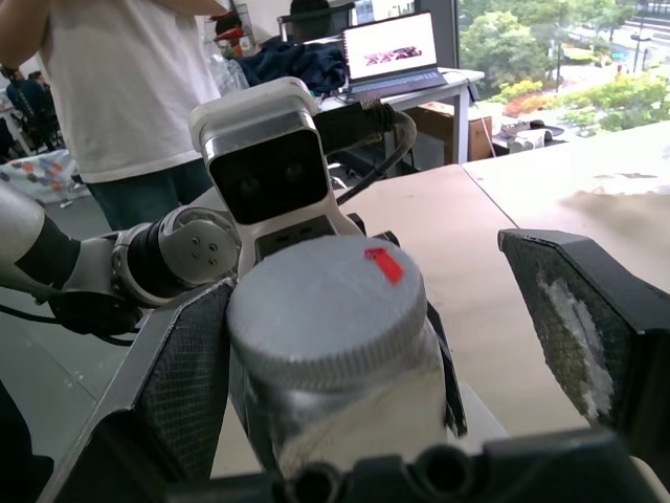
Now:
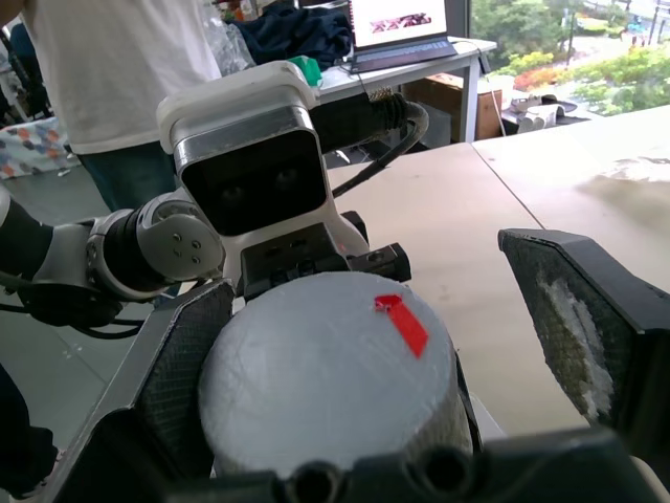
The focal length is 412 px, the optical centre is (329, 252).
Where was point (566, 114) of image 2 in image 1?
[554, 138]
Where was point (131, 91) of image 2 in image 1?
[139, 123]
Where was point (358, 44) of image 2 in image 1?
[353, 76]
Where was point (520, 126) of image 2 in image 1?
[511, 150]
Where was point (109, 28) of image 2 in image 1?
[120, 66]
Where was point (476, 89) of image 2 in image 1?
[467, 116]
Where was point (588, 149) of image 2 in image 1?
[571, 167]
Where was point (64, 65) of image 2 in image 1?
[77, 100]
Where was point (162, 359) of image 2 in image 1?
on the gripper
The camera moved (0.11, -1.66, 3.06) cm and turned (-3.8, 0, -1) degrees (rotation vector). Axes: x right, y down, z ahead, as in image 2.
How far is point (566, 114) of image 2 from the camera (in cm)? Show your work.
Match in image 1: (554, 138)
Lens distortion: small
Corrected for the turn = (554, 138) rotated by (3.8, 0, 1) degrees = (561, 112)
Parallax in x = 561 - 566 = -5 px, too small to triangulate
Estimated depth ≈ 128.1 cm
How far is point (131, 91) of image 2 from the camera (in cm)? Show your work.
Match in image 1: (139, 123)
Lens distortion: small
Corrected for the turn = (139, 123) rotated by (3.8, 0, 1) degrees = (137, 89)
Parallax in x = 137 - 131 = 6 px, too small to triangulate
Estimated depth ≈ 90.8 cm
